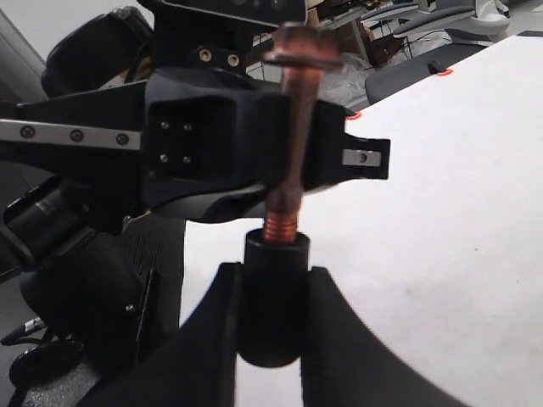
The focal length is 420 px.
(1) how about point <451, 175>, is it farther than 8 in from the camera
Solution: Yep.
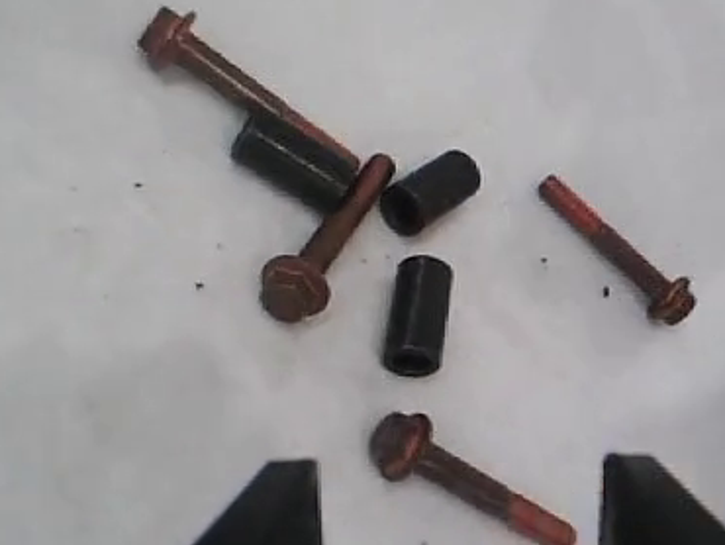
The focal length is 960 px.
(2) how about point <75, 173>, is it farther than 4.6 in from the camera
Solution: Yep.
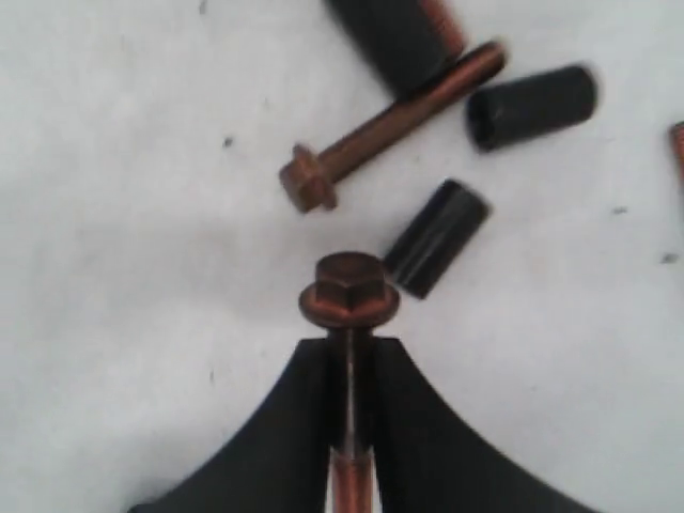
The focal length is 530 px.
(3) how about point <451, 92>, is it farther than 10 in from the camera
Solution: Nope.
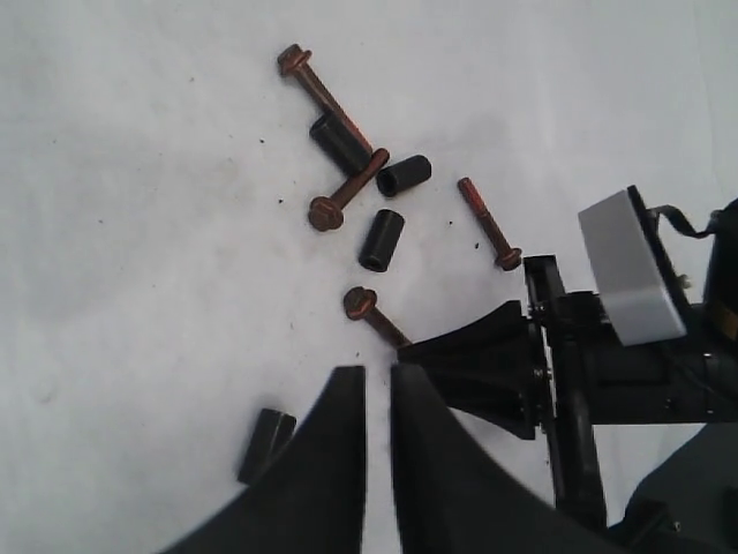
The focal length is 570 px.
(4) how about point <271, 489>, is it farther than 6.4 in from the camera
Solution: Nope.
